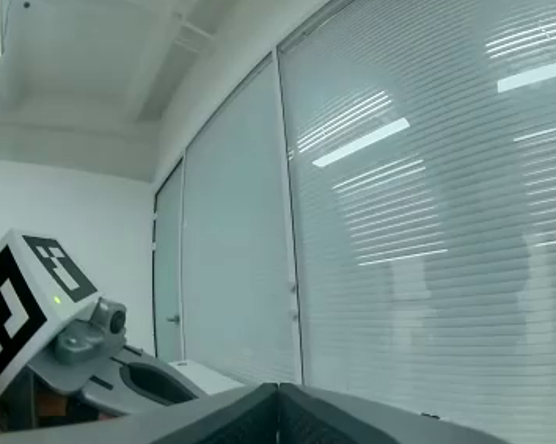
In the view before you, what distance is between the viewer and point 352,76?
76.1cm

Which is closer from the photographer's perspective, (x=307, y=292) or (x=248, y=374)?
(x=307, y=292)

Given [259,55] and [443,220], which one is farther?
[259,55]

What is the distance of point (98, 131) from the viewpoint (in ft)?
7.684

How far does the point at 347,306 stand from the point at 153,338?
223.0cm

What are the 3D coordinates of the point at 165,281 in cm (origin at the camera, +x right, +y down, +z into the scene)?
(-94.9, 48.1, 183.7)

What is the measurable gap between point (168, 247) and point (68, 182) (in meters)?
1.428

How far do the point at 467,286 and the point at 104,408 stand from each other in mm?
616

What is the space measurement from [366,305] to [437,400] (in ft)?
0.992

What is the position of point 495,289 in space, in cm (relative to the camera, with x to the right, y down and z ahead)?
(45.7, 12.2, 38.0)

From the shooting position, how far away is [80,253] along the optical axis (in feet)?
6.281

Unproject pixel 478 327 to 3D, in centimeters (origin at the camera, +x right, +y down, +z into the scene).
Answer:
(43.2, 20.8, 38.5)

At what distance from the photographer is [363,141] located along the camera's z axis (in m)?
0.691

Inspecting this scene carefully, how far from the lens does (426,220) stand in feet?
1.717

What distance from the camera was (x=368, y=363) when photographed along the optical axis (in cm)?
54.7

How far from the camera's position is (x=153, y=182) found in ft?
8.331

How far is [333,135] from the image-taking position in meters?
0.780

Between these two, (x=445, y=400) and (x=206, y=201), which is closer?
(x=445, y=400)

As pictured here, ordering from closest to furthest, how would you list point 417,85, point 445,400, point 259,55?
point 445,400
point 417,85
point 259,55

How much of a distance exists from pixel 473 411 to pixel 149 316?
253.8 centimetres

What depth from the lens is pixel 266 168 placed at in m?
1.009

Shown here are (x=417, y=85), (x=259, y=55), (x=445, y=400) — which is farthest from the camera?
(x=259, y=55)

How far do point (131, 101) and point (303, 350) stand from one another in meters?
3.068
